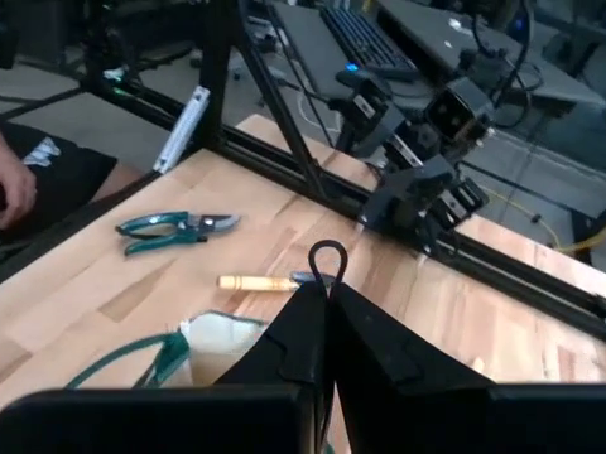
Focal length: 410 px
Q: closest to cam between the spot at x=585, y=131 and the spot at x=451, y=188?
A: The spot at x=451, y=188, by the look of it.
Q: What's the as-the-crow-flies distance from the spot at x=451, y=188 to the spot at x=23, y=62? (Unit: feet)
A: roughly 9.9 feet
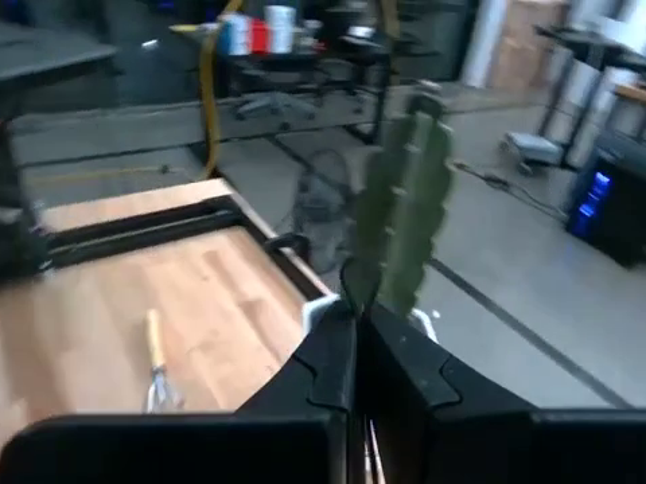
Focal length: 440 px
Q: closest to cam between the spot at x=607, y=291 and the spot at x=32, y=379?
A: The spot at x=32, y=379, by the look of it.
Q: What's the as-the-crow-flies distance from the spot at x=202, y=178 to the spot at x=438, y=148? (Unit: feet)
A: roughly 8.6 feet
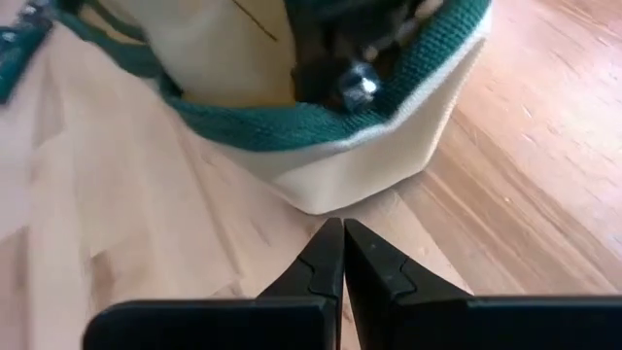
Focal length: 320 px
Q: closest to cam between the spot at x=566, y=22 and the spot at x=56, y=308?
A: The spot at x=566, y=22, by the look of it.
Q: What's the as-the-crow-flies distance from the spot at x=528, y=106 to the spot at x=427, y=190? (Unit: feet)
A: roughly 0.2 feet
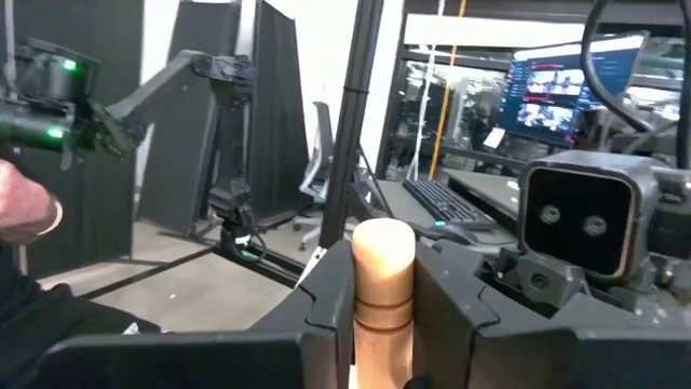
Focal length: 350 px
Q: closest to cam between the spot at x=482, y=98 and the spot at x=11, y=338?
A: The spot at x=11, y=338, by the look of it.
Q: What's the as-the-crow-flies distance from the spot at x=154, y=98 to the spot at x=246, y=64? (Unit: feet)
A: roughly 0.6 feet
